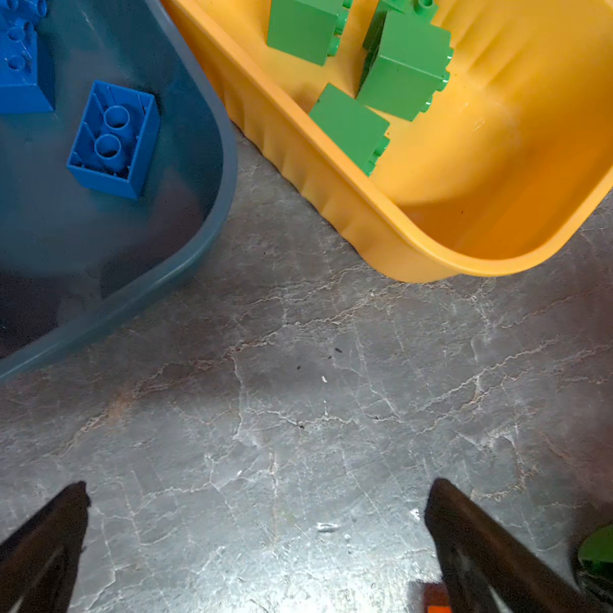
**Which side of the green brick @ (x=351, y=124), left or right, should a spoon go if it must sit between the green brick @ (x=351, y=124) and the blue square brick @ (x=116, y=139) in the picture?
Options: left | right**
left

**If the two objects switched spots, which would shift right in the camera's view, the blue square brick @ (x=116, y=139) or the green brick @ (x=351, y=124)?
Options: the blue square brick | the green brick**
the blue square brick

